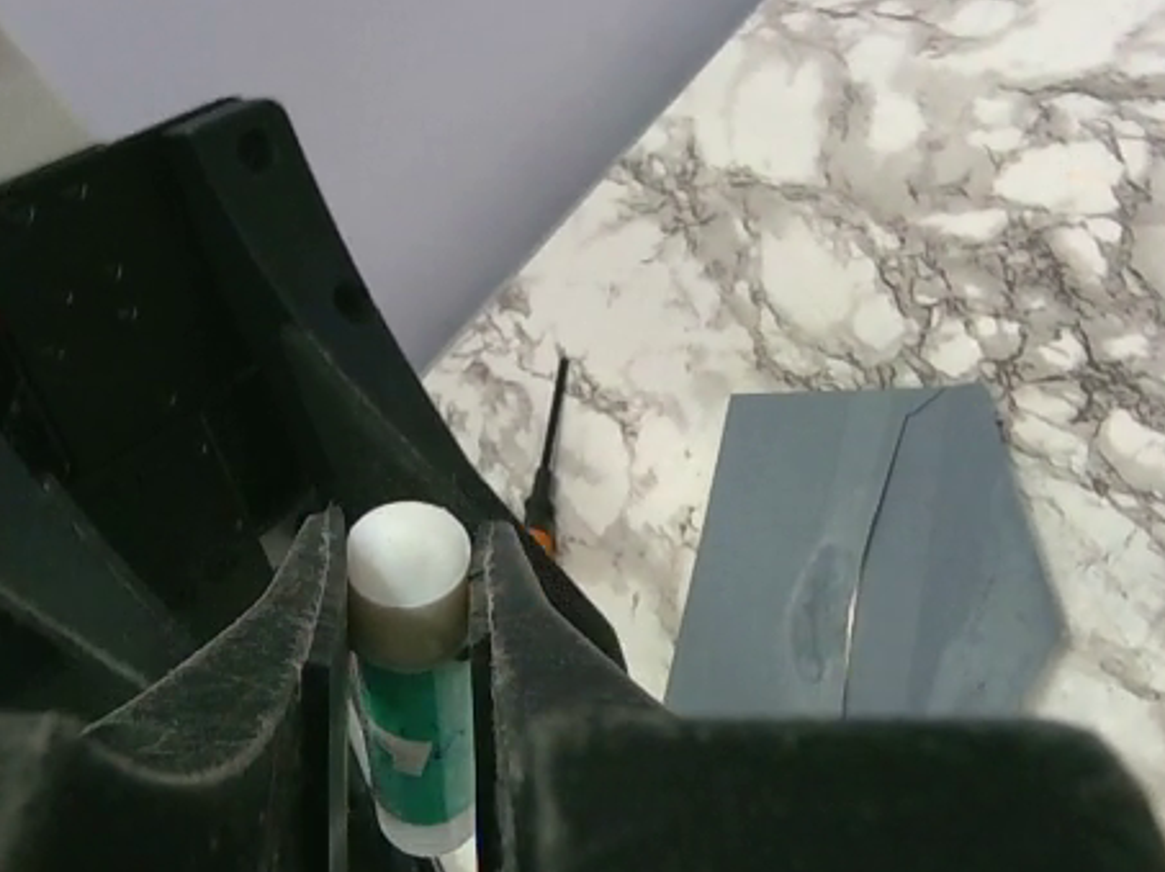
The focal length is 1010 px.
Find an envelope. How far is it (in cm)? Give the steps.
Position in the image: (870, 582)
Edges: (698, 551), (1037, 551)
Apparent size = 1037 - 698 = 339 px
Real size ≈ 15.3 cm
Distance = focal length × real size / apparent size = 1010 × 15.3 / 339 = 45.6 cm
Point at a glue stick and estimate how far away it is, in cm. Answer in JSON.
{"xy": [407, 549], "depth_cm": 13.2}
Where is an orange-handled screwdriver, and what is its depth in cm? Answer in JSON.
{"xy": [541, 505], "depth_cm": 58.0}
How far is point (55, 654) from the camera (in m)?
0.170
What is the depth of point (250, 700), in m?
0.083
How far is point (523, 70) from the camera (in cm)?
68.1
